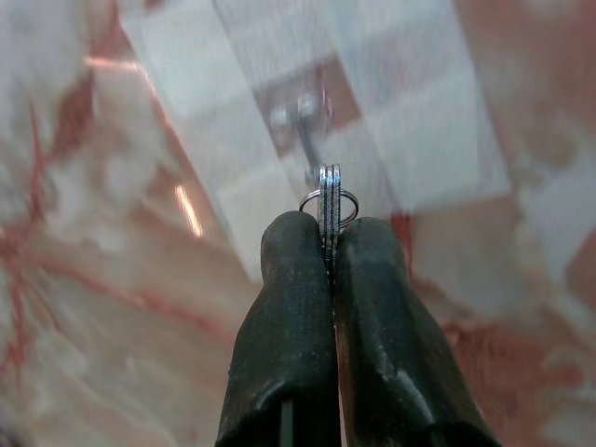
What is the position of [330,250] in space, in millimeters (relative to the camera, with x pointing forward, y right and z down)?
(97, 8, 7)

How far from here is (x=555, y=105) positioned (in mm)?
105

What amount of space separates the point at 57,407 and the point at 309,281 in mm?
248

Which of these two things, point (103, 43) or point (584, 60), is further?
point (103, 43)

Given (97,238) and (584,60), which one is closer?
(584,60)

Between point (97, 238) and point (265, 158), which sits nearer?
point (265, 158)

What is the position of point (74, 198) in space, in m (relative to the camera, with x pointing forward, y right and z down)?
(0.162, -0.098, -0.010)

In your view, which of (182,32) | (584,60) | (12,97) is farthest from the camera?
(12,97)

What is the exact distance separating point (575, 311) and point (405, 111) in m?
0.09

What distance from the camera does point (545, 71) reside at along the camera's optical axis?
103 mm

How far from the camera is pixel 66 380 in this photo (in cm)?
22.0

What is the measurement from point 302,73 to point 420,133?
42 millimetres

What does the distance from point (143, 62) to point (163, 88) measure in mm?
11

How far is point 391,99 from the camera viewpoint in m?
0.12

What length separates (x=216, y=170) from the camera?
13.9 cm

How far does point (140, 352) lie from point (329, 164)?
14.3 cm

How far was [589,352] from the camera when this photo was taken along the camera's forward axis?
133 mm

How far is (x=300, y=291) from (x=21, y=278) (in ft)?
0.63

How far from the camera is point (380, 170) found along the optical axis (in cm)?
12.4

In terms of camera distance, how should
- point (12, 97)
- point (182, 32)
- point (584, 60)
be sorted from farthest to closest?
point (12, 97)
point (182, 32)
point (584, 60)

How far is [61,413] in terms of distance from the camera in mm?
236

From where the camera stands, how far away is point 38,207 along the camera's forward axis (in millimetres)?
169

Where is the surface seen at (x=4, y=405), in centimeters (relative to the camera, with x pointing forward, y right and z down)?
(24.9, -19.7, 12.3)
